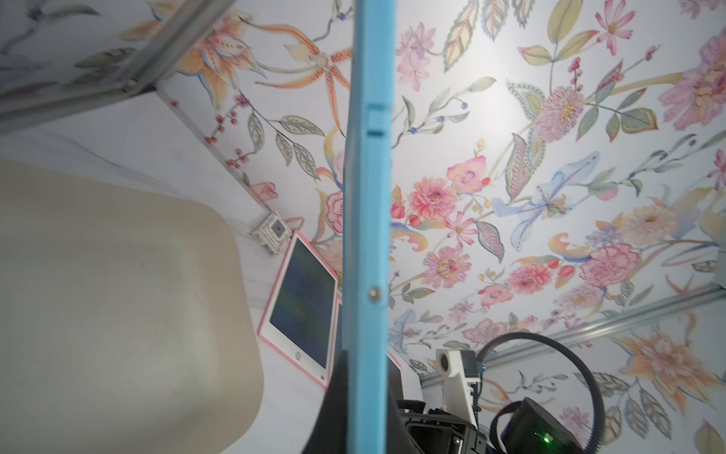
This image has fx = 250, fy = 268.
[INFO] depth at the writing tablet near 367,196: 5 centimeters
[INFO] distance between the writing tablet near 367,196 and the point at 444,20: 51 centimeters
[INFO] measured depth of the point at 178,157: 43 centimeters
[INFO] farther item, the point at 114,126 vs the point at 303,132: The point at 303,132
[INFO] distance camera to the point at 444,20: 43 centimeters
